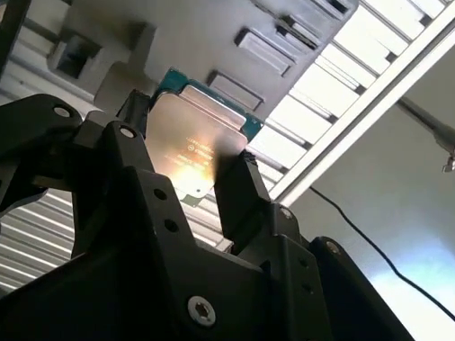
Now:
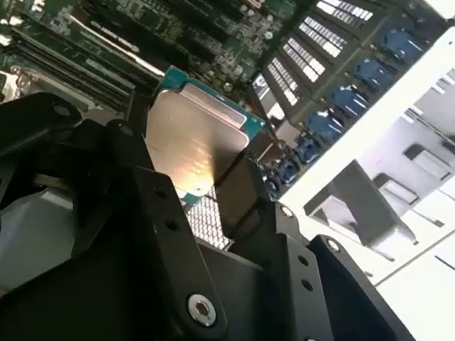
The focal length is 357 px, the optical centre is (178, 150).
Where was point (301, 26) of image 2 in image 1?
out of view
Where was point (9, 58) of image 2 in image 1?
out of view
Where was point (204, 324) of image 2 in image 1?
on the gripper
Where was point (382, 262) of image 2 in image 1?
hidden
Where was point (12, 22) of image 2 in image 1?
out of view
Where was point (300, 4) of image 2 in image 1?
out of view
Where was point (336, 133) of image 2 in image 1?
out of view
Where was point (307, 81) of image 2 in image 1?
out of view
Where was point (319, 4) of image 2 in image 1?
out of view
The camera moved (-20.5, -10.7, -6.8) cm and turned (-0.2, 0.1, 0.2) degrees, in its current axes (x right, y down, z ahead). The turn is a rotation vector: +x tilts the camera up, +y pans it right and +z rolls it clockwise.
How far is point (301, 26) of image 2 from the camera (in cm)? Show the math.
Same point in image 1: out of view, so can't triangulate
Estimated depth ≈ 29.2 cm
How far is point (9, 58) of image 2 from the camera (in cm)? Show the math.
Same point in image 1: out of view, so can't triangulate
Estimated depth ≈ 32.4 cm
